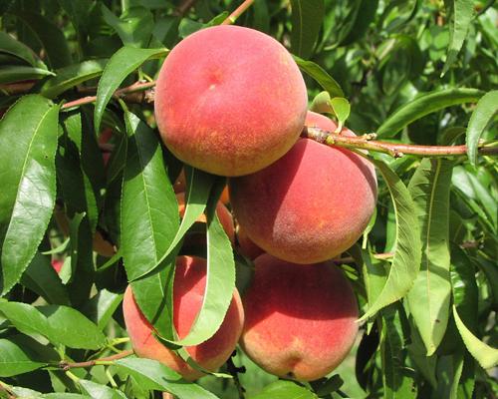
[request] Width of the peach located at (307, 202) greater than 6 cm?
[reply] yes
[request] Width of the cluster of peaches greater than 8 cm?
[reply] yes
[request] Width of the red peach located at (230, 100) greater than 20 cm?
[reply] no
